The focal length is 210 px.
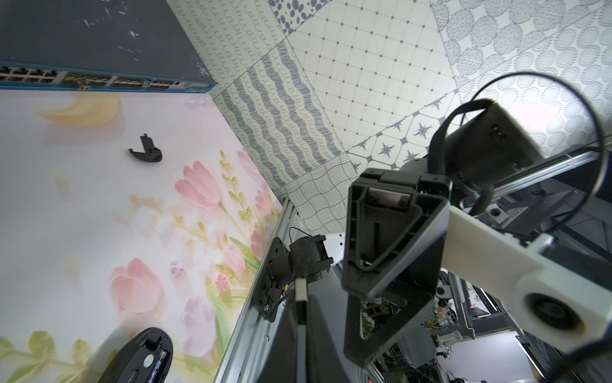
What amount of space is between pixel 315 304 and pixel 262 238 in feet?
1.590

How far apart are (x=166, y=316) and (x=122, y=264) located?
86mm

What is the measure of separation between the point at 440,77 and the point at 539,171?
1.275 feet

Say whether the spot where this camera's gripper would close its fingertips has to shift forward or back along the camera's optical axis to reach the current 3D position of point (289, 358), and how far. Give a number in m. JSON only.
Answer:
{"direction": "back", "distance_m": 0.032}

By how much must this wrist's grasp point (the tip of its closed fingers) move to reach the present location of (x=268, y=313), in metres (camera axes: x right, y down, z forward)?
(-0.068, 0.194, 0.345)

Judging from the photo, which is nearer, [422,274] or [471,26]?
[422,274]

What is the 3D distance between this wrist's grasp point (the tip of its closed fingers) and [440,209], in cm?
9.3

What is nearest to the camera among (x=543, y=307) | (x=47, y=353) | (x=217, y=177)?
(x=543, y=307)

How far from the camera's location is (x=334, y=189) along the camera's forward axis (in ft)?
2.512

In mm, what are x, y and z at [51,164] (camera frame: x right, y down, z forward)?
(-293, -24, 251)

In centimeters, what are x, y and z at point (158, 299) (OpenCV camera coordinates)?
(-19.3, 14.3, 28.9)

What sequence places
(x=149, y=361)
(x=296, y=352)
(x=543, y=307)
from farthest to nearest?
(x=149, y=361) > (x=543, y=307) > (x=296, y=352)

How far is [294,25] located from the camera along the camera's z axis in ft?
1.929

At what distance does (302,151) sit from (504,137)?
584 mm

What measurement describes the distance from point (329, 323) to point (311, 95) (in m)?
0.650

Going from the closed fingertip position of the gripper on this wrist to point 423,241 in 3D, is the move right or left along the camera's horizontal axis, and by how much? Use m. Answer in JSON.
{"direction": "right", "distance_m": 0.068}

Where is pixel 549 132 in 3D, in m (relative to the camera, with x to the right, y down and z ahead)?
(0.691, -0.139, 0.598)

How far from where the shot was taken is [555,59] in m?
0.528

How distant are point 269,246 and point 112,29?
50.2cm

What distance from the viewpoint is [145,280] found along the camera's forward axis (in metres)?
0.285

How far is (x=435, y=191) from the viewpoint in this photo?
0.146m

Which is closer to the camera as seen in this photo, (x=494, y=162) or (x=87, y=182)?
(x=494, y=162)

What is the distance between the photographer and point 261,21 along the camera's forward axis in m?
0.596

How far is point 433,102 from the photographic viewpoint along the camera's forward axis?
605 millimetres

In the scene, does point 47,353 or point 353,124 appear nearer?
point 47,353

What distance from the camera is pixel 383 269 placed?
11.1cm

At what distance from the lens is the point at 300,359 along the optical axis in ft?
0.469
